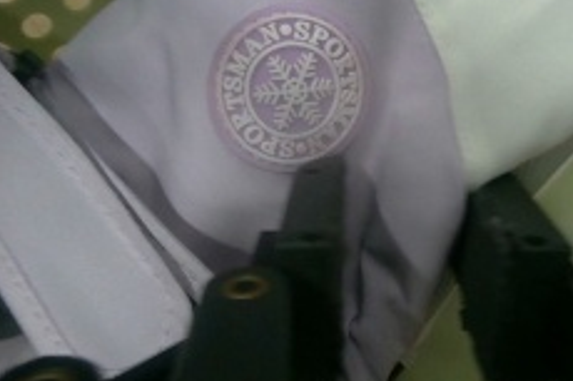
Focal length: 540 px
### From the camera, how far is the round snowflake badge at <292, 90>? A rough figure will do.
9cm

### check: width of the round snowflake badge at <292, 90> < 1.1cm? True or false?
False

